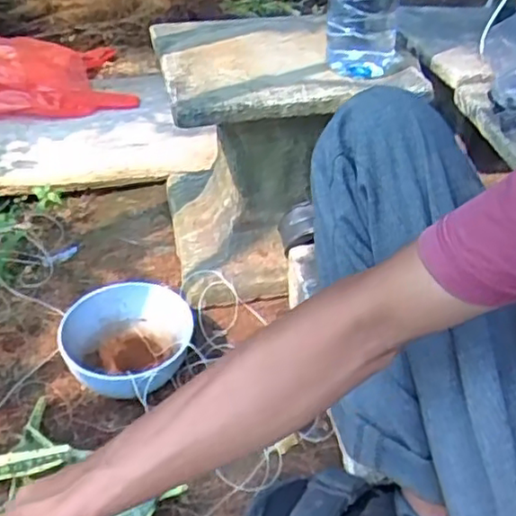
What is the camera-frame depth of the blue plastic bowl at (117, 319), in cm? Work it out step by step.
Opposite edges: (56, 337), (192, 337)
Actual span across the view ~ 15.5 cm
Apparent span = 192 - 56 = 136 px
Focal length ~ 650 px
Distance = focal length * actual span / apparent span = 650 * 15.5 / 136 = 74.1 cm
